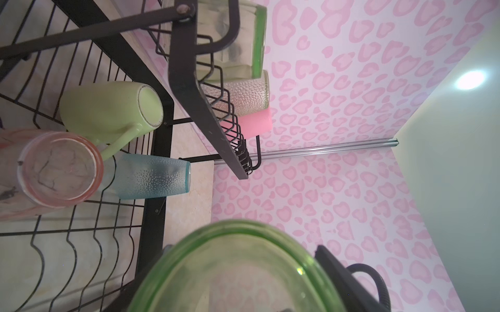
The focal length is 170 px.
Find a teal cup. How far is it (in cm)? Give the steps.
Position in the image: (154, 178)
Edge pixels: (144, 155), (144, 198)
Size in pixels = 198 - 155 = 43 px
Real size ≈ 7.3 cm
Depth = focal length × real size / size in pixels = 170 × 7.3 / 43 = 28.9 cm
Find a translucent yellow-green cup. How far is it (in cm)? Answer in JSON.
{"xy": [235, 270], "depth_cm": 8.0}
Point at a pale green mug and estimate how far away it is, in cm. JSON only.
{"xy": [108, 113], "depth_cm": 22.5}
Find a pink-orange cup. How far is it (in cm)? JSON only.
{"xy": [59, 167], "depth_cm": 15.3}
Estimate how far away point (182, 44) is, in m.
0.113
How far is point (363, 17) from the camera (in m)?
0.452
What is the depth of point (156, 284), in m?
0.068
